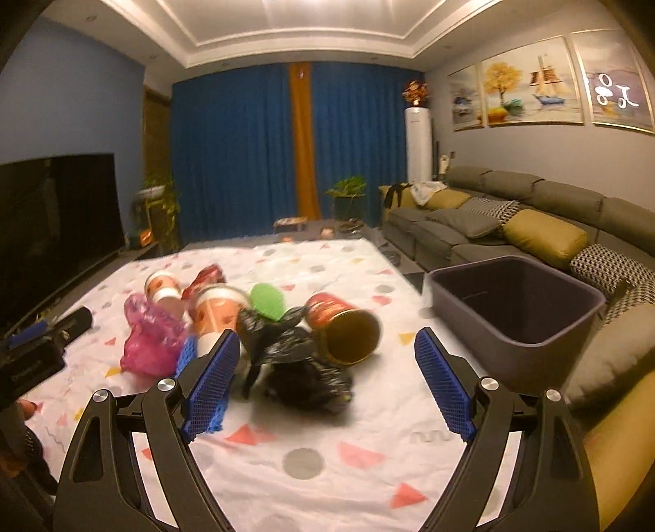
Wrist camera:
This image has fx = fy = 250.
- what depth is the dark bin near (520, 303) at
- 0.37 m
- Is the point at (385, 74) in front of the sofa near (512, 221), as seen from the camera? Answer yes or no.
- no
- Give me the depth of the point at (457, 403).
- 0.07 m
